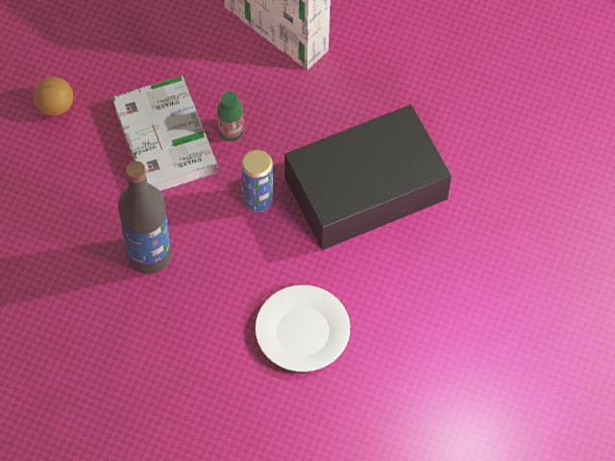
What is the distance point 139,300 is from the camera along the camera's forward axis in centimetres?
310.9

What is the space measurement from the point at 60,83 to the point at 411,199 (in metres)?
0.656

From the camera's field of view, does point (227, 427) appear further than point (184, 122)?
No

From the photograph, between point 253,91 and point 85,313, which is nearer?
point 85,313

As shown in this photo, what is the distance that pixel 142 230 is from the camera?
2984 mm

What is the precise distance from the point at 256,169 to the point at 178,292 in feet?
0.822

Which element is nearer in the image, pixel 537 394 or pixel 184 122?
pixel 537 394

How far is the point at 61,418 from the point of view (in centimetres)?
301.0

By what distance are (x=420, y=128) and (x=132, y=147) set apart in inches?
19.86

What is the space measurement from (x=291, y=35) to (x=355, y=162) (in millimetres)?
288

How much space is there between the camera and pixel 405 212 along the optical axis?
317.3cm

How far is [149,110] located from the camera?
3242 mm

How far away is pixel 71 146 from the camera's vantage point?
324.5cm

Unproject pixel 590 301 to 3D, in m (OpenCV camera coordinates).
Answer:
(0.481, 0.120, 3.116)

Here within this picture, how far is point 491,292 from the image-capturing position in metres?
3.122

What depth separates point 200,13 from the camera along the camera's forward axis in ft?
11.076

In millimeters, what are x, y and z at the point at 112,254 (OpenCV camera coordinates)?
(-334, 40, 3149)
